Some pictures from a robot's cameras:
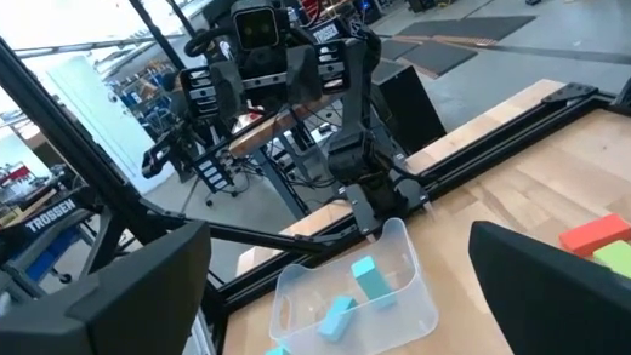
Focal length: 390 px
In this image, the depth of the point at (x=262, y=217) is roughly 288.3 cm.
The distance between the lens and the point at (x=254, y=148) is 191.2 cm.
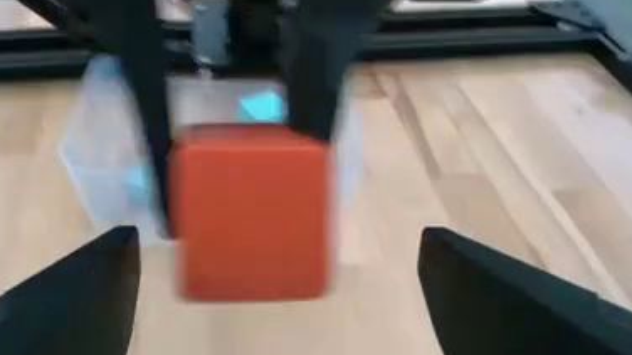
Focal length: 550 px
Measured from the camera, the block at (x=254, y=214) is 10.0 cm away.
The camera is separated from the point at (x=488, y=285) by 9.1 cm.
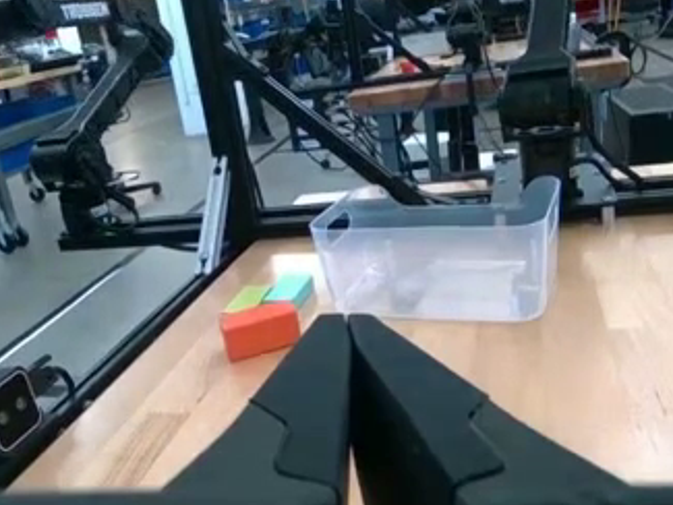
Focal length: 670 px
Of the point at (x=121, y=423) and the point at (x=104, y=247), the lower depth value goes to the point at (x=121, y=423).
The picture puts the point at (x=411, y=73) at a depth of 214.0 cm.
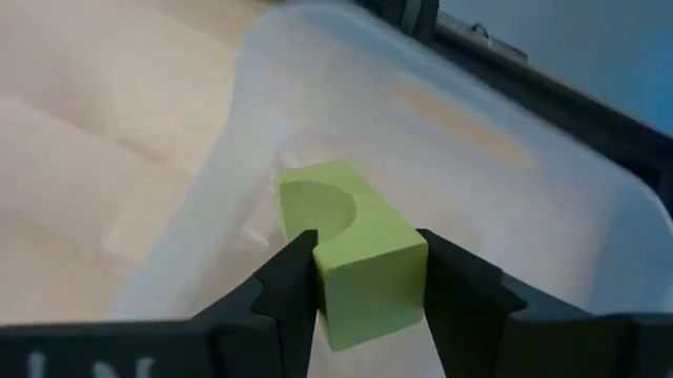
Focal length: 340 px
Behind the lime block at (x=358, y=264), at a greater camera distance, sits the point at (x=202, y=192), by 7.5 cm.
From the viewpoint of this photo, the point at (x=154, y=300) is 15.0 cm away.
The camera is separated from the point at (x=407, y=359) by 15.8 cm.
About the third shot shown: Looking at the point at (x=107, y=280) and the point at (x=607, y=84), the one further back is the point at (x=107, y=280).
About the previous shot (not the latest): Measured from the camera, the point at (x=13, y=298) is 317.6 cm away.
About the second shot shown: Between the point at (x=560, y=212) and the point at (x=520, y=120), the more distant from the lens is the point at (x=520, y=120).
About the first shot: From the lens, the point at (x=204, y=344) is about 64.5 cm away.
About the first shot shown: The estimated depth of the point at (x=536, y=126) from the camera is 64.6 cm.
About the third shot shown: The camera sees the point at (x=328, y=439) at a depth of 6.6 cm.
